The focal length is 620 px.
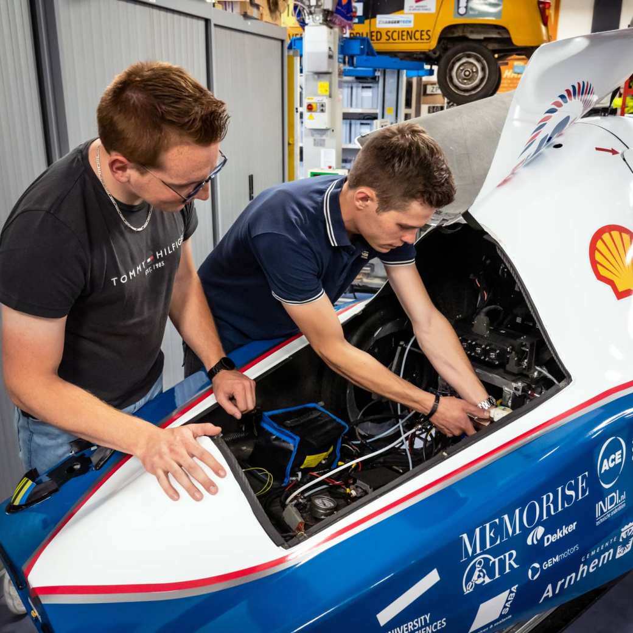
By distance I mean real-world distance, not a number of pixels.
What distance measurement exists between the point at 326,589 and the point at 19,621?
1.40m

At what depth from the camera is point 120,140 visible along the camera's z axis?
4.09ft

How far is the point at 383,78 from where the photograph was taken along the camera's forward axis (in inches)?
309

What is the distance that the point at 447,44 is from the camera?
24.9 feet

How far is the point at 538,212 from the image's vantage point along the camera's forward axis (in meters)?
1.94

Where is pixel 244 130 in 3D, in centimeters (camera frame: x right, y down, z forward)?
(-46, -118, 391)

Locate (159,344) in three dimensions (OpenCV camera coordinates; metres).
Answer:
(-0.47, 0.08, 1.84)

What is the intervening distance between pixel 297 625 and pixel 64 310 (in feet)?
2.63

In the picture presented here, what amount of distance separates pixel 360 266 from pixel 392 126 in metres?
0.48

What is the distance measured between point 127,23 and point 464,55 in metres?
5.84

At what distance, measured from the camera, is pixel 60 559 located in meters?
1.33

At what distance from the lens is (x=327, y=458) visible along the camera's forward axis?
184 cm

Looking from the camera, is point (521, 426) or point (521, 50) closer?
point (521, 426)

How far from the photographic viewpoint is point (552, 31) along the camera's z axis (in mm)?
7746

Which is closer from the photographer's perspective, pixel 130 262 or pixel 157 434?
pixel 157 434

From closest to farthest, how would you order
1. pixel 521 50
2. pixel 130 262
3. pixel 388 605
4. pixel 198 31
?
pixel 388 605, pixel 130 262, pixel 198 31, pixel 521 50

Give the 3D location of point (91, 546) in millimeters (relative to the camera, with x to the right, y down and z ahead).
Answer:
(-492, 503, 1349)

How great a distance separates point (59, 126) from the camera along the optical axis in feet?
7.98

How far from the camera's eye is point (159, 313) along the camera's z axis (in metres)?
1.74

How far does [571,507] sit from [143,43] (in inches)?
103

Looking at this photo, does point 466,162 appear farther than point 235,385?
Yes

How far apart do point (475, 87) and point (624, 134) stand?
6.04m

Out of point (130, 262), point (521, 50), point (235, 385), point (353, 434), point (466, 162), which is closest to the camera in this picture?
point (130, 262)
